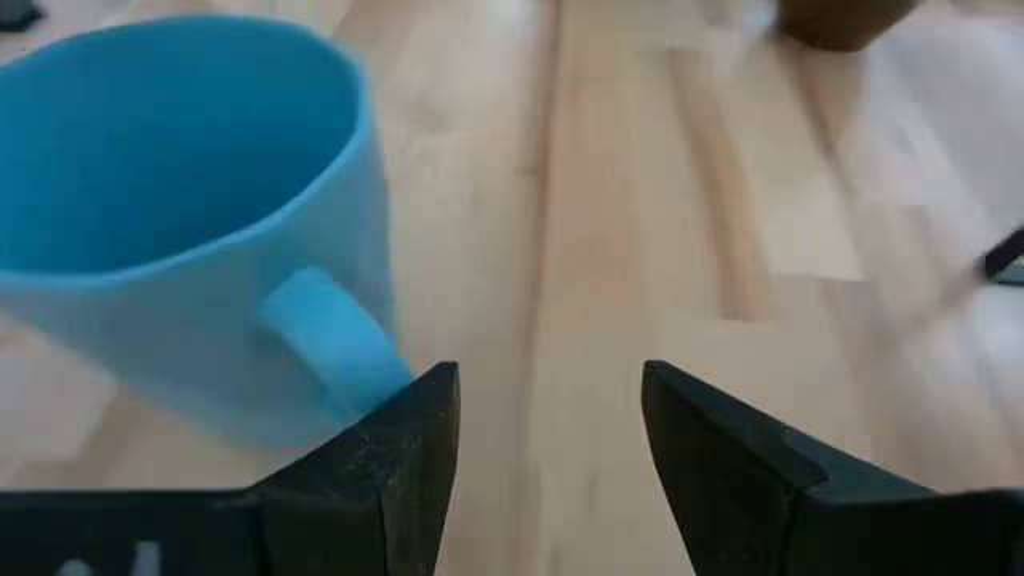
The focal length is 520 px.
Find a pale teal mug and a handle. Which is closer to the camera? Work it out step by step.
Pale teal mug: pixel (194, 186), depth: about 14.6 cm
Handle: pixel (314, 314), depth: about 9.0 cm
Depths: 9.0 < 14.6
Closer: handle
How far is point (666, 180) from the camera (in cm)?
24.5
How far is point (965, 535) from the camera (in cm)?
3.9
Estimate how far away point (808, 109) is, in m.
0.284
